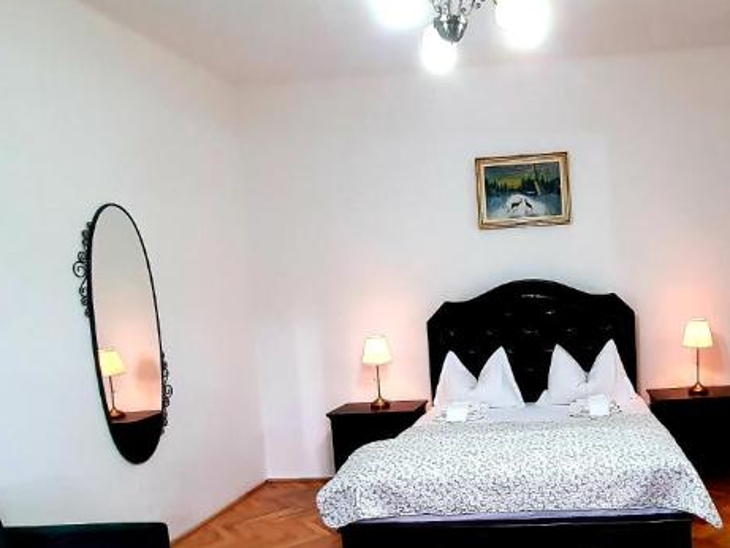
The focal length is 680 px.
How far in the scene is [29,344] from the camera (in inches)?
139

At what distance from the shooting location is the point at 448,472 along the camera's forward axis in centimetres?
294

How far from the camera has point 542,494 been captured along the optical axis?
2783mm

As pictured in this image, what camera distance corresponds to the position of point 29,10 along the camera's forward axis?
12.7 ft

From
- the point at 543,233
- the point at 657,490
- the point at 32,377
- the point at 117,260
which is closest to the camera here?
the point at 657,490

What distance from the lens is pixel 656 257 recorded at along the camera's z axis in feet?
15.3

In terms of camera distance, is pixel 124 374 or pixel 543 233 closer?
pixel 124 374

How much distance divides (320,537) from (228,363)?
5.11 feet

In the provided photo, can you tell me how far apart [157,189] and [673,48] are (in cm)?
345

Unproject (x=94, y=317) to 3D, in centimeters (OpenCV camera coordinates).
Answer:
(-129, 26, 391)

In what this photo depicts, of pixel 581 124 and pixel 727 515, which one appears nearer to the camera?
pixel 727 515

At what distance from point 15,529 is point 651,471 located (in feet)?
8.09

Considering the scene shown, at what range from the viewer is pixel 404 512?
2.96 metres

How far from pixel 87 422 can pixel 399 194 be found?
2.56 meters

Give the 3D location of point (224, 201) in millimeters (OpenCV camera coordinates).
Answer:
(-893, -458, 5312)

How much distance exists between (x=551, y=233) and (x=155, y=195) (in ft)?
8.35

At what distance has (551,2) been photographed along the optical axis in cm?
386

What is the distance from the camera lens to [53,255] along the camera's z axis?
3757mm

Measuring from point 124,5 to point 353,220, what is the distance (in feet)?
6.15

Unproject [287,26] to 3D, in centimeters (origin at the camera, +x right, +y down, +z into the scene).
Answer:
(-36, -138, 438)

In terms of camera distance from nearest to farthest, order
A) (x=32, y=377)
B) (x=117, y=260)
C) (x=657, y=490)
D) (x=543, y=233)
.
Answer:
(x=657, y=490), (x=32, y=377), (x=117, y=260), (x=543, y=233)

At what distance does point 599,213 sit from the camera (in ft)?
15.7

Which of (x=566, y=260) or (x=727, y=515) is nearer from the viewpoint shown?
(x=727, y=515)
